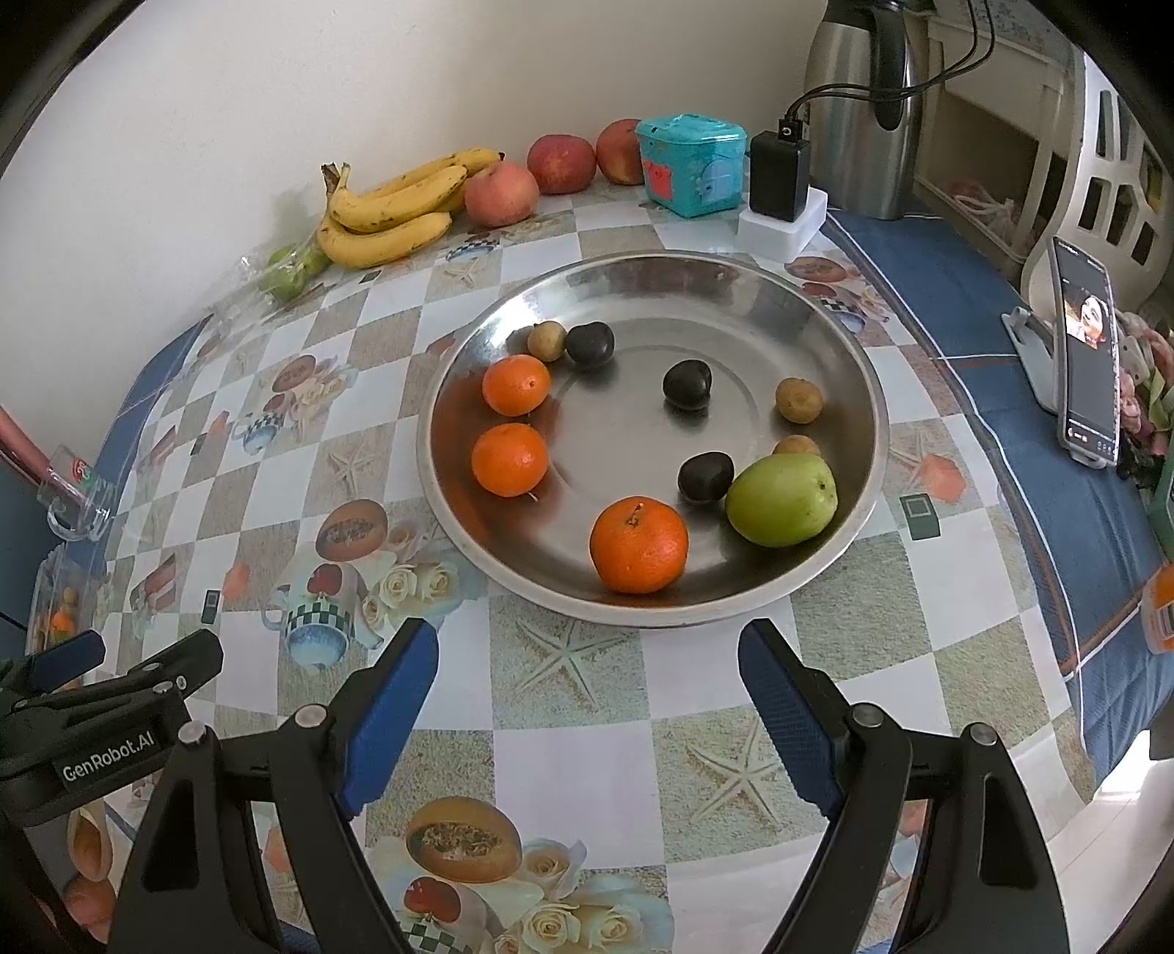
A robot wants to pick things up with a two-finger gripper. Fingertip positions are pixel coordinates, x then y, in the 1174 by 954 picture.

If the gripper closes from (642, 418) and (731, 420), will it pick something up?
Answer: No

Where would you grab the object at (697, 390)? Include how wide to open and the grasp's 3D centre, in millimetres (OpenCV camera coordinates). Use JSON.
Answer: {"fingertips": [[644, 393], [730, 397]], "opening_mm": 47, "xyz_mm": [55, -59, 234]}

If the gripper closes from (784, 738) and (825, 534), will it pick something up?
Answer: No

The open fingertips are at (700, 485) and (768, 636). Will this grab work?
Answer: Yes

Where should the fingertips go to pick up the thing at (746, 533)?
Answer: [[737, 450], [875, 564]]

